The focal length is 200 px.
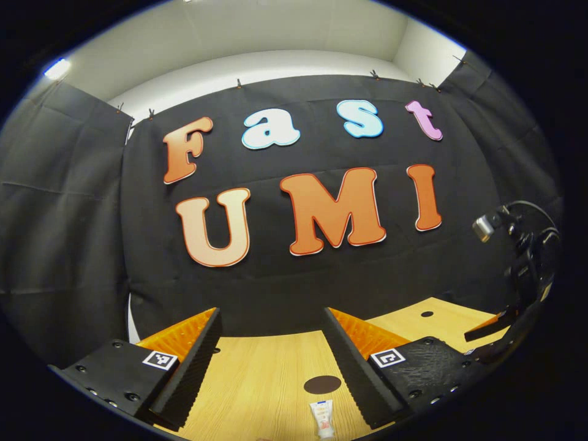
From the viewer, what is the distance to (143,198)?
686mm

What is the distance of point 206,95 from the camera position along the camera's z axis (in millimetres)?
803

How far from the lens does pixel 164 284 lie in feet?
2.118

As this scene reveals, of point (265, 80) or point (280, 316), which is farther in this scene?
point (265, 80)

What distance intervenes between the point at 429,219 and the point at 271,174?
696 mm

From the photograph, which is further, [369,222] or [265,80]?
[265,80]

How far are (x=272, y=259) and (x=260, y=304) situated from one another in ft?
0.673

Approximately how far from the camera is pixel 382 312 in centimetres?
65.3

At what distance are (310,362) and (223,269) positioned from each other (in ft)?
1.602

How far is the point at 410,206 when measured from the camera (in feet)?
2.254

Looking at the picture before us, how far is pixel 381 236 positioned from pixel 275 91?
93.4 centimetres

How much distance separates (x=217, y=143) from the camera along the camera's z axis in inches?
29.84

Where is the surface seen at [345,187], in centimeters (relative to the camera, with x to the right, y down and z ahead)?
(19.6, -13.8, 69.9)

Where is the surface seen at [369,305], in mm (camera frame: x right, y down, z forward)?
(308, 375, 655)

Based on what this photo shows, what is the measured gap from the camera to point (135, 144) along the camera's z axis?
2.345 feet

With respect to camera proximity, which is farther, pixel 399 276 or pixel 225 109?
pixel 225 109

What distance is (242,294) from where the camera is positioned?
661 mm

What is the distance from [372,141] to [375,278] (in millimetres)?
639

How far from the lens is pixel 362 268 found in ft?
2.192

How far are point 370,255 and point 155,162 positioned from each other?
1.073m

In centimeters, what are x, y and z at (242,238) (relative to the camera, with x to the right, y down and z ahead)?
(-18.6, 7.5, 68.1)
